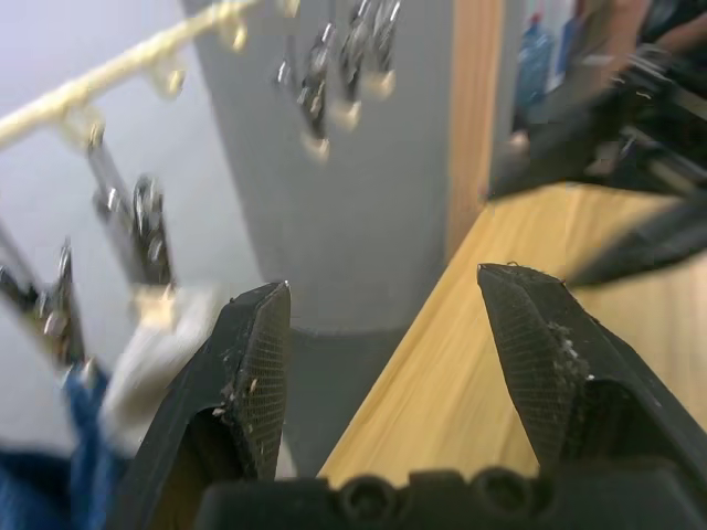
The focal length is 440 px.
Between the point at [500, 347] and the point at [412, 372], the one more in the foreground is the point at [500, 347].
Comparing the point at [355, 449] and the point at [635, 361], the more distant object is the point at [355, 449].
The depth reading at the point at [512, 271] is ninety-six millimetres.
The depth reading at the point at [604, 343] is sixty-eight millimetres.
